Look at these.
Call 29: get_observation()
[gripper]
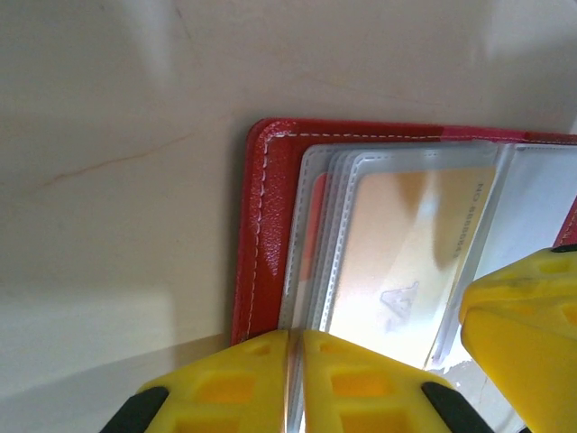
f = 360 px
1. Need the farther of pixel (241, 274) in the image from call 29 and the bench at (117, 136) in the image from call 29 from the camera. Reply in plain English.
Pixel (241, 274) in the image from call 29 sits farther back.
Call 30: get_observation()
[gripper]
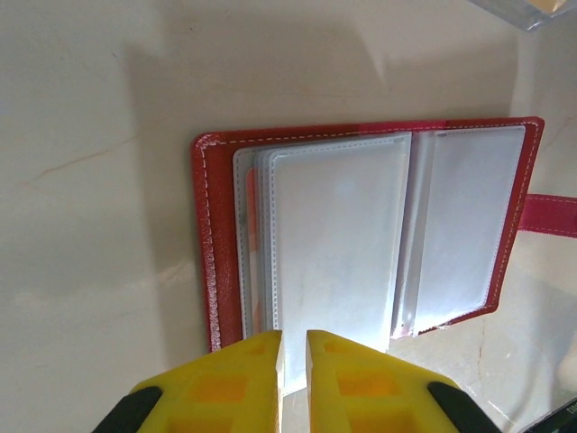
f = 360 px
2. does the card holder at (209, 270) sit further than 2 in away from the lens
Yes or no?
Yes.
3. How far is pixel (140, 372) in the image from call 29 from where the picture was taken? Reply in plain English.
Its depth is about 3.3 in.
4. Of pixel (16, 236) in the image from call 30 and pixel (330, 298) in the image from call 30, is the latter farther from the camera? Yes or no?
Yes.
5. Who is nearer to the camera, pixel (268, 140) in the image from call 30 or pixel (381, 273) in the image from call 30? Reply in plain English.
Pixel (268, 140) in the image from call 30, I think.
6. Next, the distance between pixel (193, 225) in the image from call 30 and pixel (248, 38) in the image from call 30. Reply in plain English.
Close to 2.3 in.
